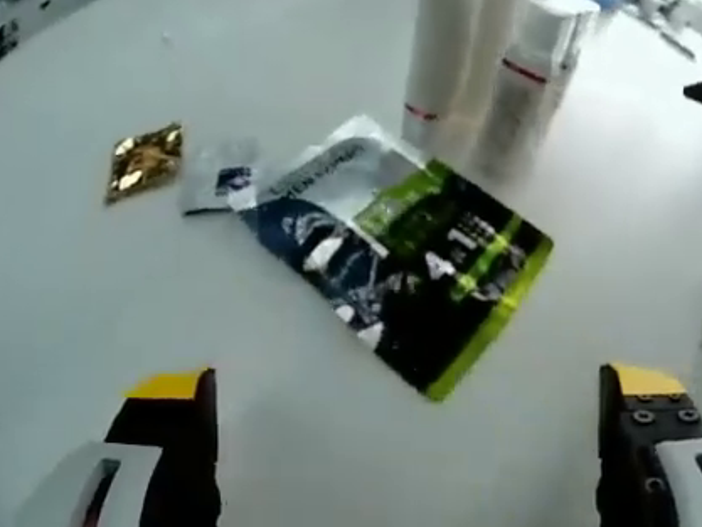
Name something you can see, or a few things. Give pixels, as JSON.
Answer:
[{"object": "white tabletop", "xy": [74, 293]}]

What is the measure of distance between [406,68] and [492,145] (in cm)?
14.3

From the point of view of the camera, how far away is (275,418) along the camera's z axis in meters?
0.145

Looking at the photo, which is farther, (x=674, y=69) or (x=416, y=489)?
(x=674, y=69)

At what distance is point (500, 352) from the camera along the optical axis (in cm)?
15.9

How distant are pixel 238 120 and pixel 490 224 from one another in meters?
0.191

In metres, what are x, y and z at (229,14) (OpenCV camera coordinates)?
(-0.169, -0.311, 0.360)

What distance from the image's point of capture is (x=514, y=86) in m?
0.154

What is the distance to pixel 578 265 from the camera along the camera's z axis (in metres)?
0.182

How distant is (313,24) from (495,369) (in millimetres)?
379

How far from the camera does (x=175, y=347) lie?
0.520 feet

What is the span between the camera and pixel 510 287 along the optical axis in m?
0.174

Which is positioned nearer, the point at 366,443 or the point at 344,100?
the point at 366,443

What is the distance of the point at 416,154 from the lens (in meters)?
0.218

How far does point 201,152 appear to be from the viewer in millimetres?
224

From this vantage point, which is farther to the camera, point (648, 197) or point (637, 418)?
point (648, 197)

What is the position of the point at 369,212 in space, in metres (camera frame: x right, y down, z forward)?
(0.010, -0.027, 0.193)

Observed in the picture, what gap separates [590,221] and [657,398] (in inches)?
6.61
